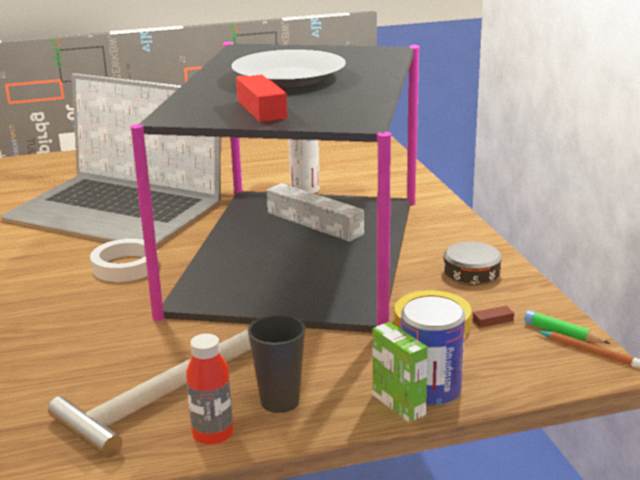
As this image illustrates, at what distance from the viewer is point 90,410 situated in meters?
1.06

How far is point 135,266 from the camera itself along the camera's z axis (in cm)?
139.2

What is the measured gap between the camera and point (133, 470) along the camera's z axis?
995 millimetres

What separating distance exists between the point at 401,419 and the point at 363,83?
0.51m

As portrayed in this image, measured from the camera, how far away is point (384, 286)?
1201mm

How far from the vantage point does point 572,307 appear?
1.29m

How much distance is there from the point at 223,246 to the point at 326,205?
0.18 m

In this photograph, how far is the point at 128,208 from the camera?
1.62 meters

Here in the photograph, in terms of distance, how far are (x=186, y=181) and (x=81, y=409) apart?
2.228 ft

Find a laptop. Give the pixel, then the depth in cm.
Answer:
(112, 174), 173.6 cm

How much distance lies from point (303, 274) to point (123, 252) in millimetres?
304

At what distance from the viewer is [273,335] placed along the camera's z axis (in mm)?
1097

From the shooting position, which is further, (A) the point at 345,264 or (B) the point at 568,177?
(B) the point at 568,177

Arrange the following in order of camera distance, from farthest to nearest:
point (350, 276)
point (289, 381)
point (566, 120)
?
point (566, 120), point (350, 276), point (289, 381)

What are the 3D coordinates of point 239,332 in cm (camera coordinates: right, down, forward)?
(-10.9, 12.5, 125.2)

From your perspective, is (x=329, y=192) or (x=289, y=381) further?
(x=329, y=192)

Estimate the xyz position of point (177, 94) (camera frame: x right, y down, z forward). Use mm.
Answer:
(-200, -204, 1298)

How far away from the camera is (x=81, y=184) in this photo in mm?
1728
